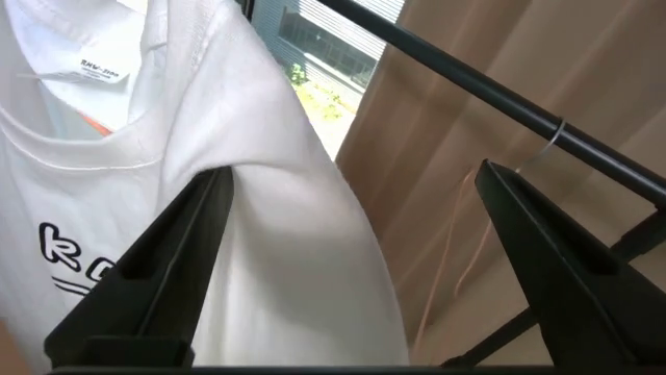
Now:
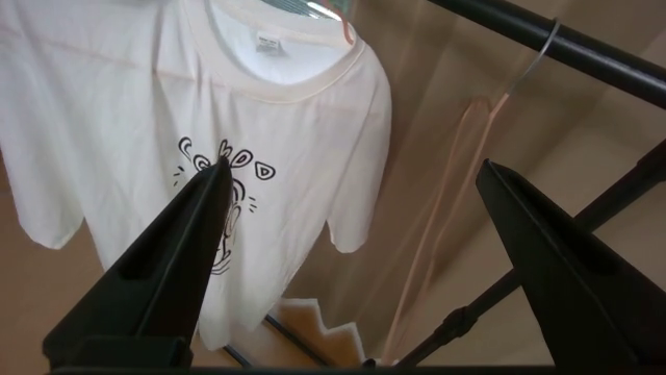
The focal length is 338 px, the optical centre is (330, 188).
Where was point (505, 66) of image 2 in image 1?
[506, 142]
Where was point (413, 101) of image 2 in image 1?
[421, 162]
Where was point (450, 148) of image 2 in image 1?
[450, 208]
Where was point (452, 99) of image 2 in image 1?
[456, 165]
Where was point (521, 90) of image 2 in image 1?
[519, 164]
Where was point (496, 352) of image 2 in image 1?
out of view
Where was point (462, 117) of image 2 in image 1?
[464, 181]
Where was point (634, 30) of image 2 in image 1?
[614, 128]
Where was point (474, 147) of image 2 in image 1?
[472, 209]
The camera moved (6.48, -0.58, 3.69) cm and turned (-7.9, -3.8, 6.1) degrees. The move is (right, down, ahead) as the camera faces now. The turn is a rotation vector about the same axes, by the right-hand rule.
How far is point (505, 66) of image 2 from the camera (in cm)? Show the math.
Same point in image 1: (506, 142)
Lens distortion: small
Corrected for the turn = (506, 142) rotated by (7.9, 3.8, -6.1) degrees = (533, 69)
Disparity in x = 533 − 505 = 28 px
Pixels from centre = 533 − 330 = 203 px
Depth = (focal length × move right − pixels from centre × move ahead) / disparity = (338 × 6.48 − 203 × 3.69) / 28 = (2190.24 − 749.07) / 28 = 1441.17 / 28 = 51.5 cm
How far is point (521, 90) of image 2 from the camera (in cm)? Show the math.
Same point in image 1: (519, 164)
Lens distortion: small
Corrected for the turn = (519, 164) rotated by (7.9, 3.8, -6.1) degrees = (548, 92)
Disparity in x = 548 − 521 = 27 px
Pixels from centre = 548 − 330 = 218 px
Depth = (focal length × move right − pixels from centre × move ahead) / disparity = (338 × 6.48 − 218 × 3.69) / 27 = (2190.24 − 804.42) / 27 = 1385.82 / 27 = 51.3 cm
